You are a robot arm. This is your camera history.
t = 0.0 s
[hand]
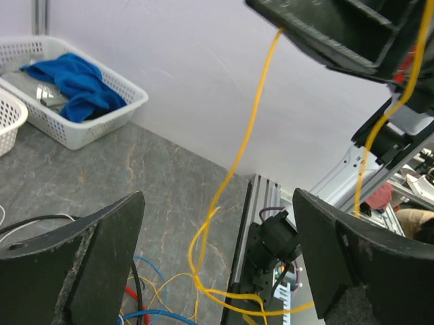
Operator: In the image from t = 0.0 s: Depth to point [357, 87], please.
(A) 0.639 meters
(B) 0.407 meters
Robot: (A)
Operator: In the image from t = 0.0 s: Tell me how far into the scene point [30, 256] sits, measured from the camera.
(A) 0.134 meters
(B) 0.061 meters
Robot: (B)
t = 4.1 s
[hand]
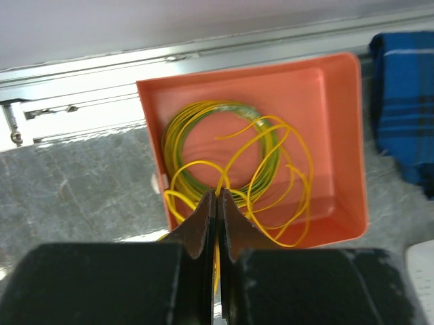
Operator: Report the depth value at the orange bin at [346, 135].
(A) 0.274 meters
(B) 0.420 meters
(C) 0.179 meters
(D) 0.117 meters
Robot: (A)
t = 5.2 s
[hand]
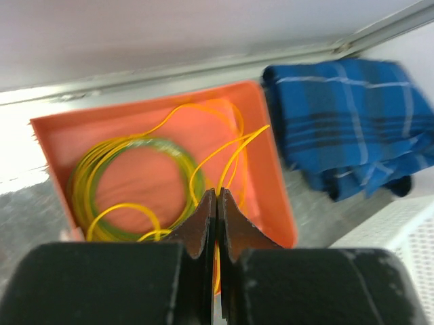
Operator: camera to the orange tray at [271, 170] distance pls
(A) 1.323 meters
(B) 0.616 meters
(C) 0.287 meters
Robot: (C)
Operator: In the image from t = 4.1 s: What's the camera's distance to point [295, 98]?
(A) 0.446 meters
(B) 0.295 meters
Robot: (B)
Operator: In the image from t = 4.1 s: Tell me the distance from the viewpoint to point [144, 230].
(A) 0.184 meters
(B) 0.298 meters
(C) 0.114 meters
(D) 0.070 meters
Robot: (B)
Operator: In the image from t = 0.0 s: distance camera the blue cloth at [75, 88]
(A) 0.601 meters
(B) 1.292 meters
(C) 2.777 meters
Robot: (A)
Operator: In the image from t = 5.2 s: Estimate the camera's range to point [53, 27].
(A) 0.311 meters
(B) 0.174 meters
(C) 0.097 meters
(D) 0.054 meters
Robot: (B)
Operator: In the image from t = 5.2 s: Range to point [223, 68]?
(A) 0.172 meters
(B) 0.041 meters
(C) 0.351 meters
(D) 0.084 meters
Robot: (C)
